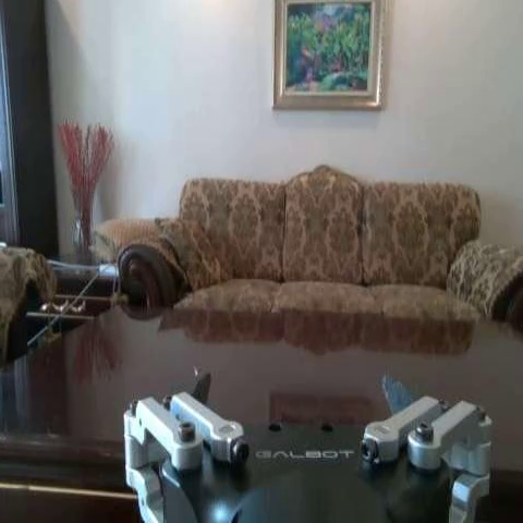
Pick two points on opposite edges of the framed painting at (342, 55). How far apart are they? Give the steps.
Physical size: about 79.4 cm
Edges: (275, 55), (382, 55)
Apparent size = 382 - 275 = 107 px
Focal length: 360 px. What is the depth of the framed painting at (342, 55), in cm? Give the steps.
Distance from the camera = focal length * physical size / apparent size = 360 * 79.4 / 107 = 267.1 cm
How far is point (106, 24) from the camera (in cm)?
278.9
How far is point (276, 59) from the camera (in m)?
2.660
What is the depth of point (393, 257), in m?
2.356
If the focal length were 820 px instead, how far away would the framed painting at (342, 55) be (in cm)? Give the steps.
Distance from the camera = focal length * physical size / apparent size = 820 * 79.4 / 107 = 608.5 cm
